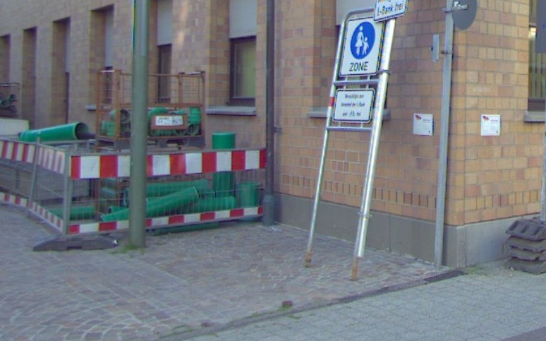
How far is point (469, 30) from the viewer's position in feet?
22.1

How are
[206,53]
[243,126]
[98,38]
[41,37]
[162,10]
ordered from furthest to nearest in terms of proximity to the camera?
1. [41,37]
2. [98,38]
3. [162,10]
4. [206,53]
5. [243,126]

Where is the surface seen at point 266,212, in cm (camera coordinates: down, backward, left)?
(54, -960, 6)

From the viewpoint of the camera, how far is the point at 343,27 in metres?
7.10

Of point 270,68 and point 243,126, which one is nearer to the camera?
point 270,68

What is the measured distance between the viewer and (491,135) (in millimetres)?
7020

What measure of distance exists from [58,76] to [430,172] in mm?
14353

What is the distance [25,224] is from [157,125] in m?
2.00

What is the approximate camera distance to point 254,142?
9.88 meters

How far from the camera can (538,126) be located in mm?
7350

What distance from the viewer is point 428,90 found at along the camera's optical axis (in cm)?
701

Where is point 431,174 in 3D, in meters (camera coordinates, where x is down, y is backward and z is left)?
(0.06, -7.02, -1.60)

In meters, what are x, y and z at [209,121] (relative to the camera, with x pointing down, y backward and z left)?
(-0.75, -11.40, 0.95)

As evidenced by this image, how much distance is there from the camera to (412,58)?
7187mm

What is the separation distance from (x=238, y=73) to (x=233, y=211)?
2.99 m

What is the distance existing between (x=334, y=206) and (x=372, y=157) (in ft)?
7.48

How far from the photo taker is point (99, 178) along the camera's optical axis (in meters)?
10.2

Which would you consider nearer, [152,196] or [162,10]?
[152,196]

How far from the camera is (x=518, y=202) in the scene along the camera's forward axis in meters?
7.36

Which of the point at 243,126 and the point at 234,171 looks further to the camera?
the point at 243,126

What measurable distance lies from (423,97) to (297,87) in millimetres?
2456

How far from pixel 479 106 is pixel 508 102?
489 millimetres

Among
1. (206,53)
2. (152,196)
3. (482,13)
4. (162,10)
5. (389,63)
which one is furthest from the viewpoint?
(162,10)
